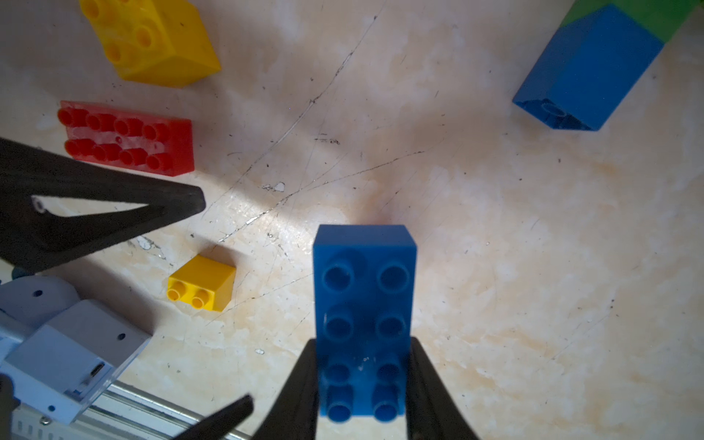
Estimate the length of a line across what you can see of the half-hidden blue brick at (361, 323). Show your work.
Physical size ~ 3.1 cm
Endpoints: (316, 323), (410, 323)
Size in pixels = 410 - 316 = 94 px
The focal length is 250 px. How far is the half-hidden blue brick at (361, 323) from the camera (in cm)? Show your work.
Depth = focal length * physical size / size in pixels = 250 * 3.1 / 94 = 8.2 cm
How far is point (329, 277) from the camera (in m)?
0.077
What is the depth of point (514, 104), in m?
0.145
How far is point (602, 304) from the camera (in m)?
0.185
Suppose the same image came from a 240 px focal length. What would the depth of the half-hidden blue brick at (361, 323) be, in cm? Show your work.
Depth = focal length * physical size / size in pixels = 240 * 3.1 / 94 = 7.9 cm
